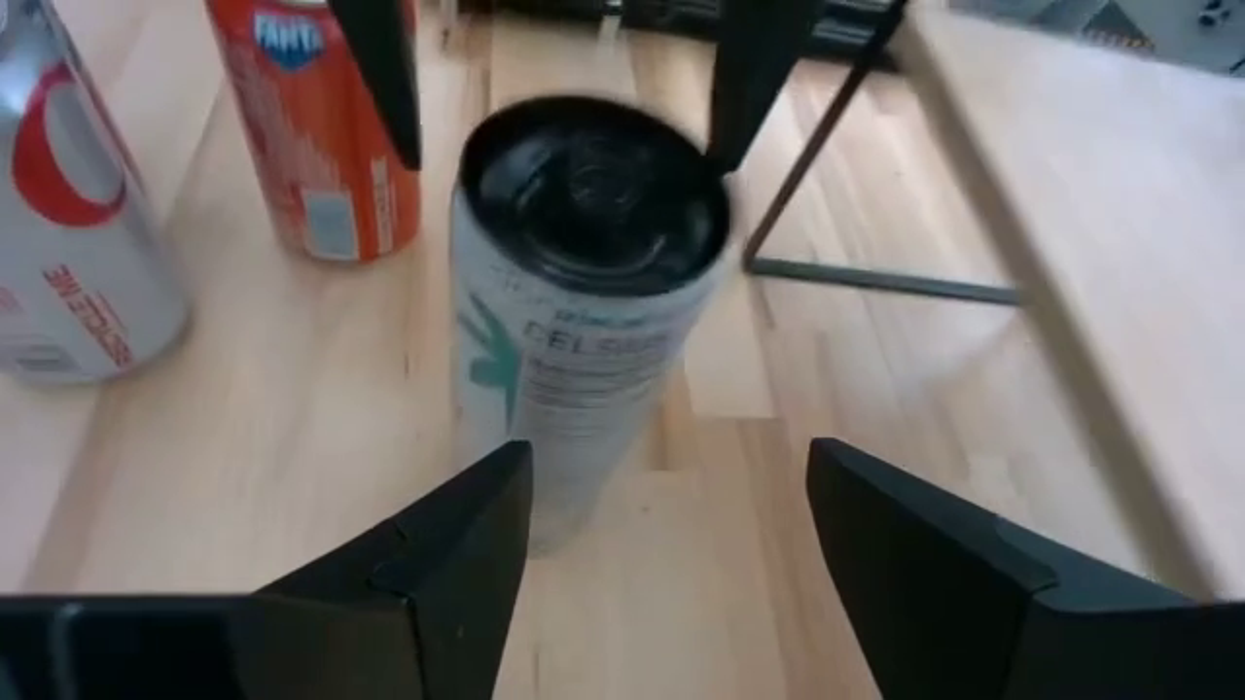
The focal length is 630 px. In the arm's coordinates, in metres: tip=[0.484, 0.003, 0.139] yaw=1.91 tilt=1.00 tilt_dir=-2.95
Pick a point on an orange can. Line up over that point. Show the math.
Orange can: pixel (318, 55)
Where the gripper would land: (559, 638)
Gap right in the image ≈ -0.102 m
Gap up in the image ≈ 0.142 m
Image right, in the arm's axes = (cos(yaw), sin(yaw)) = (cos(1.91), sin(1.91)) = (-0.333, 0.943)
Image up, in the arm's axes = (-sin(yaw), cos(yaw)) = (-0.943, -0.333)
Move = gap right × image right + gap up × image up = -0.102 × (-0.333, 0.943) + 0.142 × (-0.943, -0.333) = (-0.100, -0.143) m
Goal = tip + move = (0.484, 0.003) + (-0.100, -0.143) = (0.384, -0.140) m
Distance to move = √((-0.100)² + (-0.143)²) = 0.174 m
Lined up already (within 0.02 m)? 0.174 ≥ 0.02, so no
